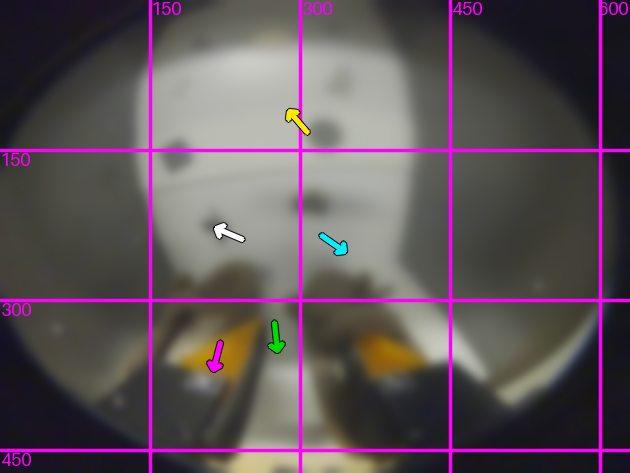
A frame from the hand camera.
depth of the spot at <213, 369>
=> 7.5 cm
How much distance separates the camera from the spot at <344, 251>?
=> 29.1 cm
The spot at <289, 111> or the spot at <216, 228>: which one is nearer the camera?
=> The spot at <289, 111>
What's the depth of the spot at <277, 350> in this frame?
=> 17.8 cm
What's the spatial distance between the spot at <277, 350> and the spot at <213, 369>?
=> 11.7 cm
